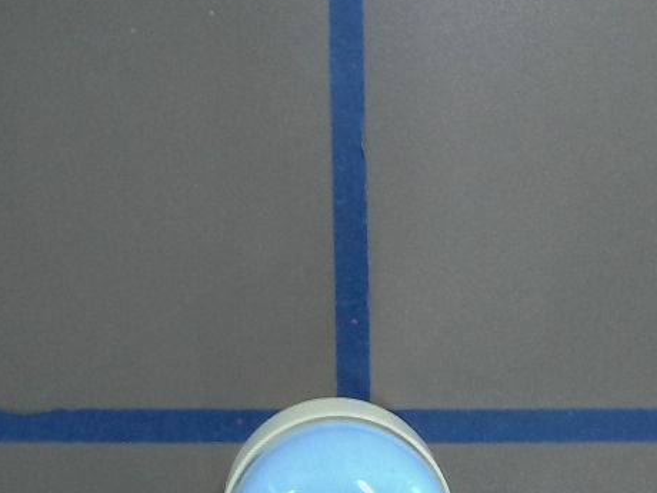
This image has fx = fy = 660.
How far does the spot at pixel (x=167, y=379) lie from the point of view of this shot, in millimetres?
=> 191 millimetres
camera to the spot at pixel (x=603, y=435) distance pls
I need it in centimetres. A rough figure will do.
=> 20 centimetres
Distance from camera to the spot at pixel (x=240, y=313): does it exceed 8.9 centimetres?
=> yes
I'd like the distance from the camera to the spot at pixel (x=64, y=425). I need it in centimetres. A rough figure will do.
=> 19 centimetres
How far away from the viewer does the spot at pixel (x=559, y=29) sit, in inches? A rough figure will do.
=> 8 inches
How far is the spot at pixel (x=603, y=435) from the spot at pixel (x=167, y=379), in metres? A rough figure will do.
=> 0.13 metres
